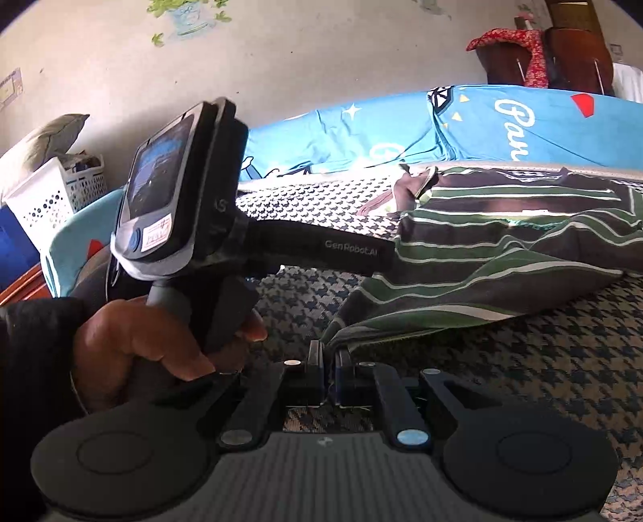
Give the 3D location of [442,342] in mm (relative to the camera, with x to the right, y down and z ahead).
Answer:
(88, 48, 204)

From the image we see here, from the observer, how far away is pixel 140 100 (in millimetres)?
795

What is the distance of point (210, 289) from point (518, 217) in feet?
1.204

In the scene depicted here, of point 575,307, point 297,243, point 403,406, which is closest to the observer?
point 403,406

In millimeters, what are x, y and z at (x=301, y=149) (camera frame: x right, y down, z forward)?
(-54, -316, 693)

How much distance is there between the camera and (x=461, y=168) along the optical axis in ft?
1.489

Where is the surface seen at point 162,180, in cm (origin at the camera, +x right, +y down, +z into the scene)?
(-7.6, -4.6, 12.1)

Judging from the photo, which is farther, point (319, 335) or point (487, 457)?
point (319, 335)

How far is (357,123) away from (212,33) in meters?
0.776

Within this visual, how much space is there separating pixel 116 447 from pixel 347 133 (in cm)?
69.4

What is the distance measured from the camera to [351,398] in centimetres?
8.8

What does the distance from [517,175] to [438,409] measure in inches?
19.95

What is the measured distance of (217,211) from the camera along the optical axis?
0.123m

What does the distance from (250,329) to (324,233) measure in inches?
3.15

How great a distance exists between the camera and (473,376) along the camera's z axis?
17.3 centimetres

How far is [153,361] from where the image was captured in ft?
0.402

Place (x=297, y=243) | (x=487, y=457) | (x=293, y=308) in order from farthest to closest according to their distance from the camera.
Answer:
(x=293, y=308) > (x=297, y=243) > (x=487, y=457)

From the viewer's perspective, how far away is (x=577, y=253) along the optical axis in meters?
0.197

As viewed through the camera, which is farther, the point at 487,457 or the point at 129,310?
the point at 129,310

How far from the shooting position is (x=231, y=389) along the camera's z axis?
7.9cm

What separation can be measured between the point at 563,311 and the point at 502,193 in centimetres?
25.7

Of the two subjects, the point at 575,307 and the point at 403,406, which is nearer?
the point at 403,406

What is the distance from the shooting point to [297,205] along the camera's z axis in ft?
1.862
